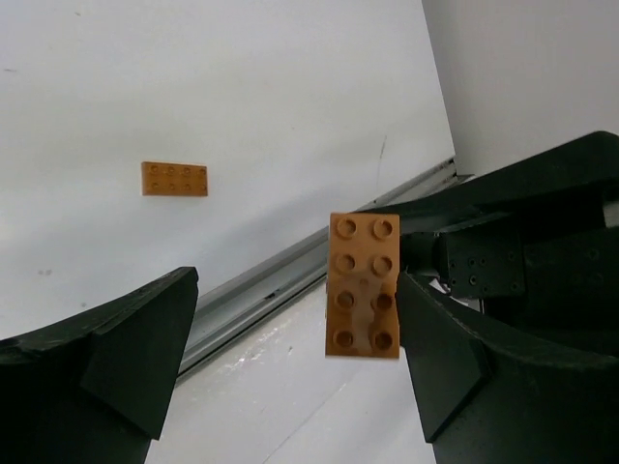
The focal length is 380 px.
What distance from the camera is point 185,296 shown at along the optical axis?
0.136 m

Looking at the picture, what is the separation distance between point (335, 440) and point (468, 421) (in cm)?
50.7

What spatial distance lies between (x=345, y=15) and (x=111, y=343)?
1.941 feet

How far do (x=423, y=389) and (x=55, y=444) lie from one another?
9.1 cm

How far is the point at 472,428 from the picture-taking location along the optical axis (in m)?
0.079

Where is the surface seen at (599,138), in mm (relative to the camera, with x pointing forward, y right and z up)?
(146, 112, 38)

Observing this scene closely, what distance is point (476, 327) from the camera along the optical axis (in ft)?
0.290

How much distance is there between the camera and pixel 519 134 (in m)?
0.703

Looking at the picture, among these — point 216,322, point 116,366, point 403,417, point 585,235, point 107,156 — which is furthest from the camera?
point 403,417

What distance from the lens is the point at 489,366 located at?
71 mm

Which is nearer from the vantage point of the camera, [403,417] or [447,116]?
[403,417]

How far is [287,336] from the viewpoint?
0.466 metres

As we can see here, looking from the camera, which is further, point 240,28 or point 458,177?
point 458,177

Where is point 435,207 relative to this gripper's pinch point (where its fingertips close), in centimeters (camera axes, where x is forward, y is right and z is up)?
(2.8, 6.5, 3.0)

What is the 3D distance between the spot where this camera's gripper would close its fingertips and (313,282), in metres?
0.366

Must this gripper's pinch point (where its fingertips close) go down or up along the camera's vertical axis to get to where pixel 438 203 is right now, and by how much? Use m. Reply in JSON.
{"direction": "up", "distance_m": 0.032}

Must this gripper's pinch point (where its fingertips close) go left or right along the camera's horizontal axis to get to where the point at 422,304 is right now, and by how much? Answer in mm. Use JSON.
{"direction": "right", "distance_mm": 40}

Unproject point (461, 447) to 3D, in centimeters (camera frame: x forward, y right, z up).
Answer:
(8.5, 3.4, -4.8)

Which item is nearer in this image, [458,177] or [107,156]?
[107,156]

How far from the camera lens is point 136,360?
9.9 cm

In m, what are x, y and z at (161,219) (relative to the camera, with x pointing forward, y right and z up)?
(0.369, -0.145, 0.015)

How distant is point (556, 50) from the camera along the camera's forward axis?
2.021ft

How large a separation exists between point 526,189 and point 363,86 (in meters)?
0.466

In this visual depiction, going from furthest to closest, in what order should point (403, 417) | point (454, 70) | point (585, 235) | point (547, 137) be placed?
point (454, 70) → point (547, 137) → point (403, 417) → point (585, 235)

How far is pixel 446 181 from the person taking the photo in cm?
75.4

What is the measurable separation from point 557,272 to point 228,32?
0.408 meters

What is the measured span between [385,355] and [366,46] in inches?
21.53
